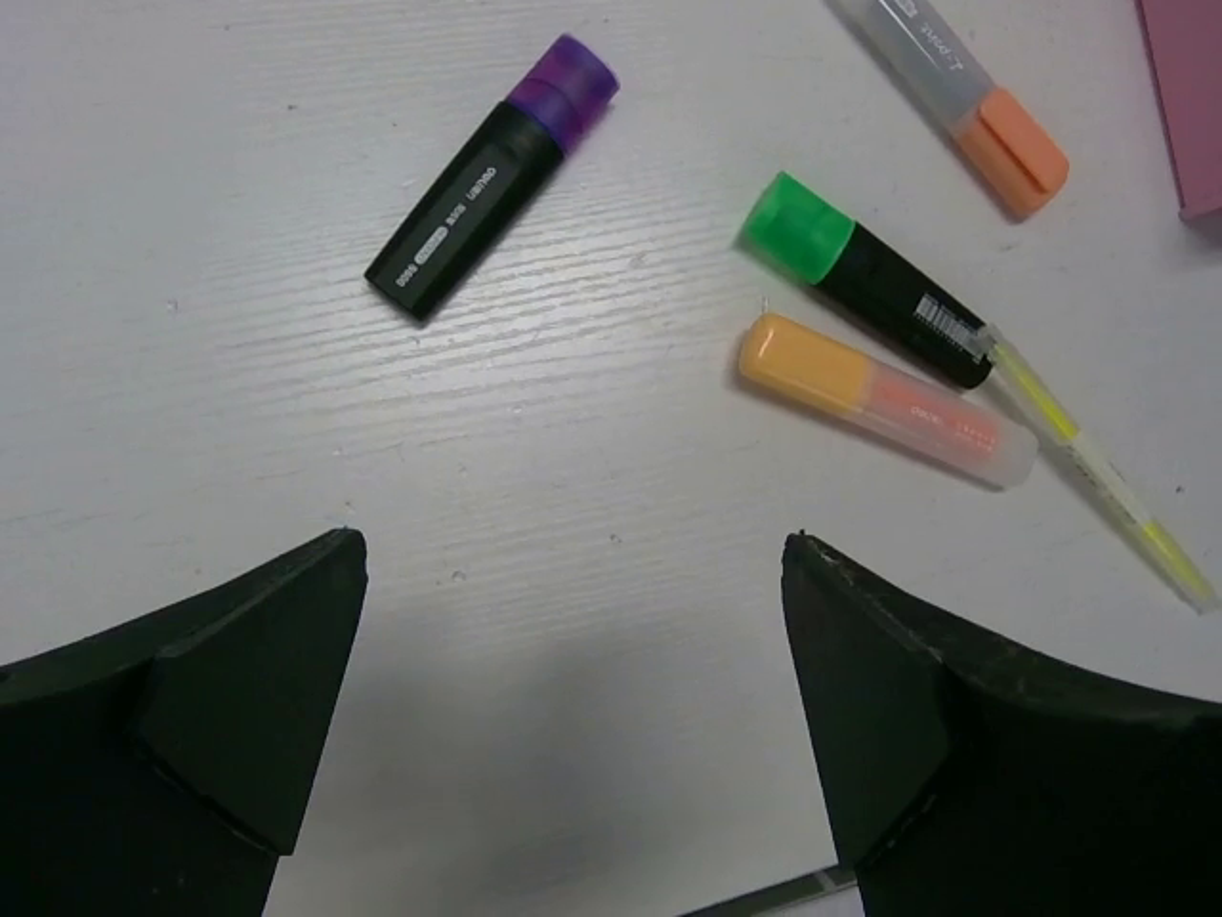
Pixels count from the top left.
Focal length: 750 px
What distance is there between the orange-pink highlighter at pixel <787, 358> and the yellow pen at pixel <1024, 386>?
A. 10 centimetres B. 5 centimetres C. 34 centimetres D. 18 centimetres
A.

Estimate the distance between the camera and the green-capped marker at pixel <795, 230>.
A. 13 centimetres B. 25 centimetres C. 7 centimetres
B.

is the green-capped marker at pixel <795, 230> thinner than 4 centimetres across
A. No B. Yes
B.

Quick one: depth of the orange-pink highlighter at pixel <787, 358>?
A. 11 centimetres B. 16 centimetres C. 7 centimetres D. 25 centimetres
D.

